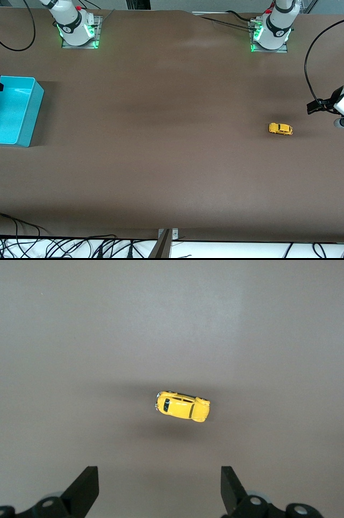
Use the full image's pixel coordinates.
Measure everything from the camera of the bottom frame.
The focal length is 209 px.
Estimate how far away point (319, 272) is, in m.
0.38
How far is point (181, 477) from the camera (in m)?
0.47
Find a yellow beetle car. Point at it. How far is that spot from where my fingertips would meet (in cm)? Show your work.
Where the fingertips would meet: pixel (160, 470), depth ≈ 16.4 cm
Yellow beetle car: pixel (182, 406), depth ≈ 39.7 cm
Ahead = object depth − fingertip depth = 39.7 − 16.4 = 23.3 cm
Right of the fingertips ≈ 2.7 cm
Down from the fingertips ≈ -3.3 cm
Total distance = √(ahead² + right² + down²) = √(23.3² + 2.7² + (-3.3)²) = 23.7 cm
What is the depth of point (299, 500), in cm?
46.8
